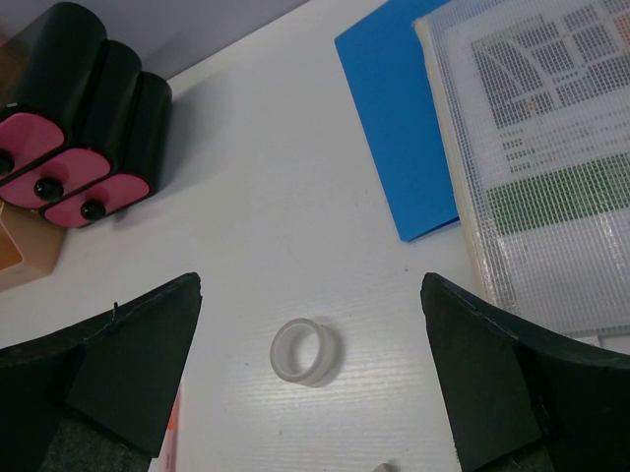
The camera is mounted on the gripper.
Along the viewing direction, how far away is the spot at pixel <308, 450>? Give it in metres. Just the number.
0.286

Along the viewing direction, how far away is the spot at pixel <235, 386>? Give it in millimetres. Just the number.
339

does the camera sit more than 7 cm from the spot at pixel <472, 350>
yes

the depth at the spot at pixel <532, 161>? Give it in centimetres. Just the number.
28.1

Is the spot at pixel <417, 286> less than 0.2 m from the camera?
no

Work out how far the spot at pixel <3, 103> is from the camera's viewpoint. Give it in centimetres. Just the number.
39.7

